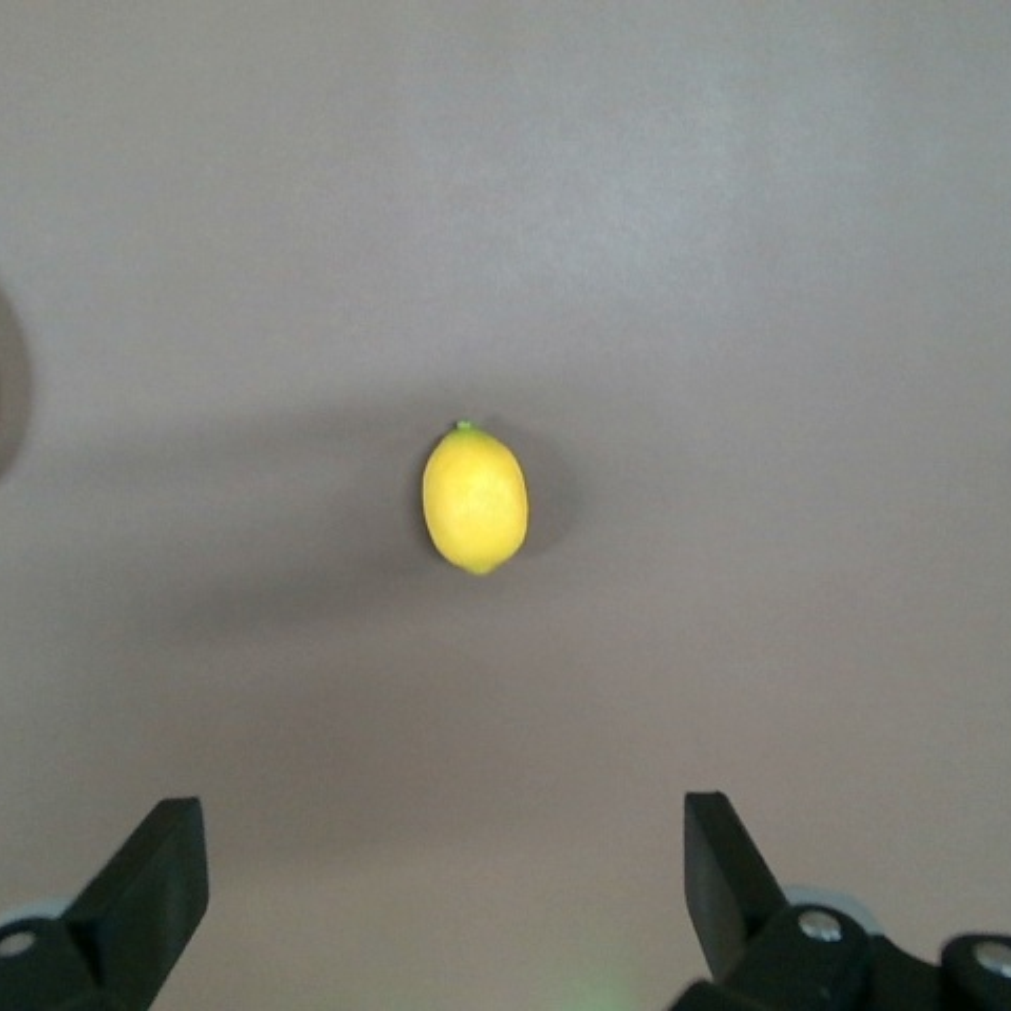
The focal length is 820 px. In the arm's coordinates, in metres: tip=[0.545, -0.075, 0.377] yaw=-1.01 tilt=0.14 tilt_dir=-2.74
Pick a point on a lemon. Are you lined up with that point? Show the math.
Lemon: at (477, 500)
Going straight down, the gripper lands at: (486, 475)
Error right in the image ≈ -0.006 m
Error up in the image ≈ -0.014 m
Image right, in the arm's axes = (cos(yaw), sin(yaw)) = (cos(-1.01), sin(-1.01)) = (0.532, -0.847)
Image up, in the arm's axes = (-sin(yaw), cos(yaw)) = (0.847, 0.532)
Move = error right × image right + error up × image up = -0.006 × (0.532, -0.847) + (-0.014) × (0.847, 0.532) = (-0.015, -0.002) m
Target = tip + move = (0.545, -0.075) + (-0.015, -0.002) = (0.530, -0.077) m
Length of the move = √((-0.015)² + (-0.002)²) = 0.015 m
Lined up (within 0.02 m)? 0.015 < 0.02, so yes
